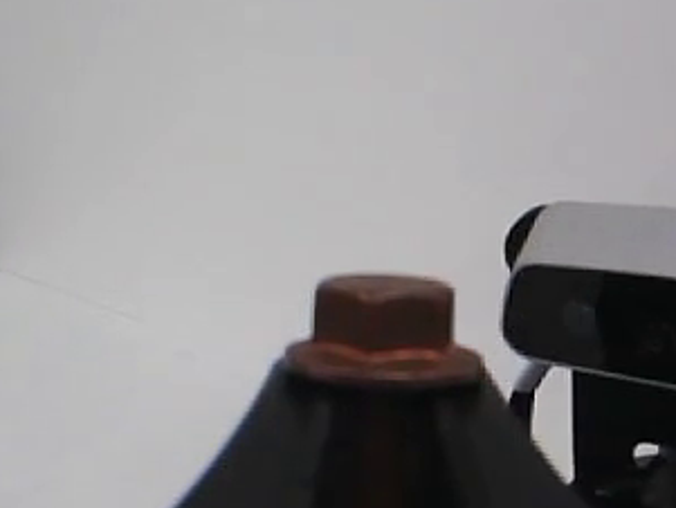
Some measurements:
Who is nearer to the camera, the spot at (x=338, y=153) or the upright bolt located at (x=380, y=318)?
The upright bolt located at (x=380, y=318).

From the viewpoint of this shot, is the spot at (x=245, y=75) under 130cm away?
Yes.

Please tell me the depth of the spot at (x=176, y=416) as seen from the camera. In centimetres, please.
70.7cm.

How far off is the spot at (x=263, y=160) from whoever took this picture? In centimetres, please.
76.8cm.

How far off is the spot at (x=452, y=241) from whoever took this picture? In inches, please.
28.7in.

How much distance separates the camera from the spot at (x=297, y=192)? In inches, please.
30.1in.

